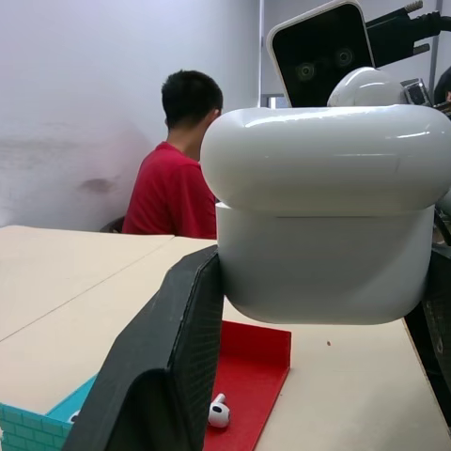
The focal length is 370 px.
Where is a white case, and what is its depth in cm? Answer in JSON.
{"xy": [327, 255], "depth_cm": 8.5}
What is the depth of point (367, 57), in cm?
17.6
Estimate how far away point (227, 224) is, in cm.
8.7
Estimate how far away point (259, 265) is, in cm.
8.6
